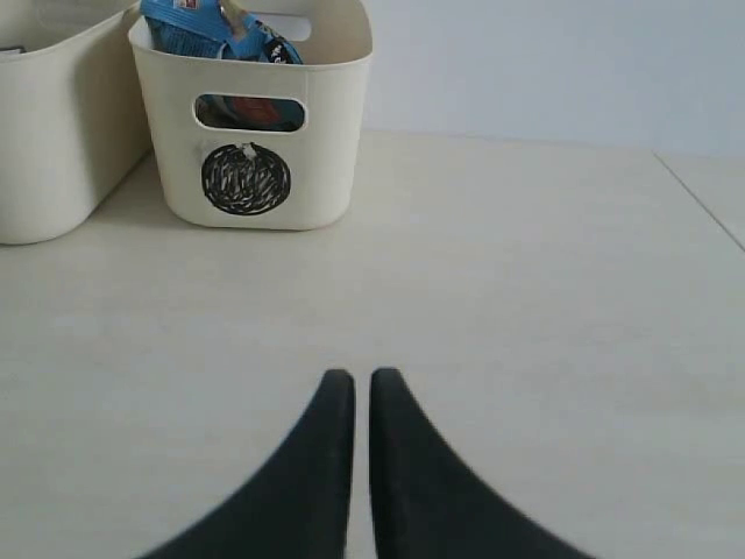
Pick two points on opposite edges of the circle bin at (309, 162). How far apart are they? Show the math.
Physical size ~ 15.7 cm
Opposite edges: (148, 115), (361, 115)
Apparent size = 361 - 148 = 213 px
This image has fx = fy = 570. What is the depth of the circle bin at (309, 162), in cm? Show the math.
Distance = focal length * physical size / apparent size = 570 * 15.7 / 213 = 42.0 cm
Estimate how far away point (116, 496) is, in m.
0.282
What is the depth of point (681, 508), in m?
0.301
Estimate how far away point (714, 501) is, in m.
0.305
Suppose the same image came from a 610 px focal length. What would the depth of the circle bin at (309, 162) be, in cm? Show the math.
Distance = focal length * physical size / apparent size = 610 * 15.7 / 213 = 45.0 cm
